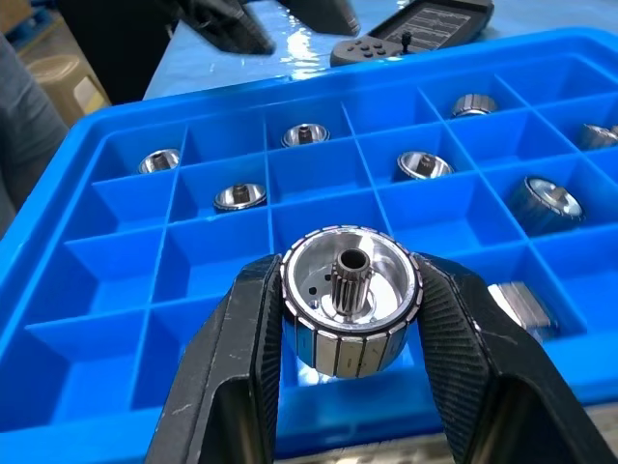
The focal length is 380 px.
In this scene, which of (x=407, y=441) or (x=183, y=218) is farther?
(x=183, y=218)

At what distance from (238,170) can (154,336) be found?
0.109 meters

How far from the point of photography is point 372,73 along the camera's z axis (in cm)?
24.2

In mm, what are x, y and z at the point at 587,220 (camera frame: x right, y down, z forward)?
(143, -8, 185)

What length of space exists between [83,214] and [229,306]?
0.168 meters

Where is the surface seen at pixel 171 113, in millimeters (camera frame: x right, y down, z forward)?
(-82, -78, 243)

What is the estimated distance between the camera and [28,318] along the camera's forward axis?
155 mm

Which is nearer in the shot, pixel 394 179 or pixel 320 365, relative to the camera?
pixel 320 365

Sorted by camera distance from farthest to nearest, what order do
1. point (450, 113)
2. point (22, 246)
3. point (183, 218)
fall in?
point (450, 113), point (183, 218), point (22, 246)

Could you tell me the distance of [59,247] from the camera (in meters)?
0.180

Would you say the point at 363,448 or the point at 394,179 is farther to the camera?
the point at 394,179

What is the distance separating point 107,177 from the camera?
23.5 cm

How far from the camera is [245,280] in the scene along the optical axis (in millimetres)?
81

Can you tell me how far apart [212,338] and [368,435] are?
5.9cm

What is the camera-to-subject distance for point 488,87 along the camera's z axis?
0.817 ft

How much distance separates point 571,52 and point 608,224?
13.4cm

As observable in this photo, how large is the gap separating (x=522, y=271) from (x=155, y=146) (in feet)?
0.737

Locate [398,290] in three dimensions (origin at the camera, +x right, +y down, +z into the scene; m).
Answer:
(0.023, 0.013, 0.090)

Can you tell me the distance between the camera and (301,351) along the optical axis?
90mm

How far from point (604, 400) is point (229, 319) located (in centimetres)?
11.3

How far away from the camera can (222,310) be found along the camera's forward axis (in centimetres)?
7.2

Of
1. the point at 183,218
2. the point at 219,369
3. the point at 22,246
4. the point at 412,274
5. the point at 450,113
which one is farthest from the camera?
the point at 450,113

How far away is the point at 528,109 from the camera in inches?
8.58
